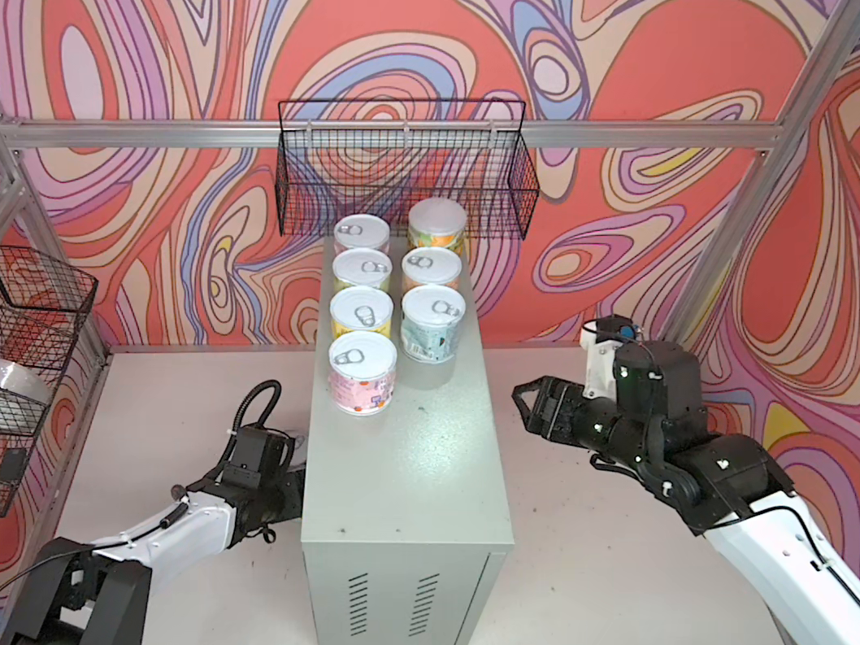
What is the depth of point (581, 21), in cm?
83.8
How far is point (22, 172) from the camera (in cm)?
95.3
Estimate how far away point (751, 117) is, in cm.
93.5
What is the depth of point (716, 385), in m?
1.133
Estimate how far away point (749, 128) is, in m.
0.927
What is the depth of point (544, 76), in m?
0.889
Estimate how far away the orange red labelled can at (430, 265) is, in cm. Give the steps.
Edge pixels: (401, 265), (460, 265)
True size ≈ 7.6 cm
Size in pixels = 460 - 401 = 59 px
Focal length ≈ 600 px
Distance from the camera = focal length · true size / size in pixels = 600 · 7.6 / 59 = 77.3 cm
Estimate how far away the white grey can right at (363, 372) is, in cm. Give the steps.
Edge pixels: (363, 330), (363, 415)
True size ≈ 9.6 cm
Size in pixels = 415 - 330 = 85 px
Distance from the camera = focal length · true size / size in pixels = 600 · 9.6 / 85 = 67.8 cm
